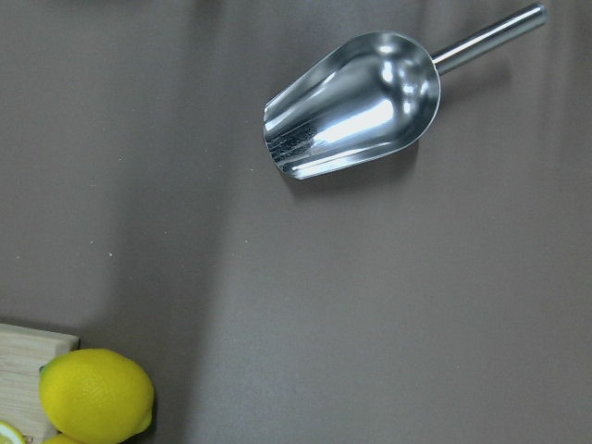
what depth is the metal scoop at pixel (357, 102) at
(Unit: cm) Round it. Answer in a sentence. The metal scoop at pixel (357, 102) sits 35cm from the camera.
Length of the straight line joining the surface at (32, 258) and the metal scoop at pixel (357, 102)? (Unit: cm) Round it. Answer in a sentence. The surface at (32, 258) and the metal scoop at pixel (357, 102) are 31cm apart.
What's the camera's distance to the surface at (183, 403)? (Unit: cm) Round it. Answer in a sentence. The surface at (183, 403) appears at a camera distance of 37cm.
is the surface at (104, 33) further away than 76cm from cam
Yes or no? no
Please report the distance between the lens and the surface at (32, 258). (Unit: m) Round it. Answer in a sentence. The range from the camera to the surface at (32, 258) is 0.37m.
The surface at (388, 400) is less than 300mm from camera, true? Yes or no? no
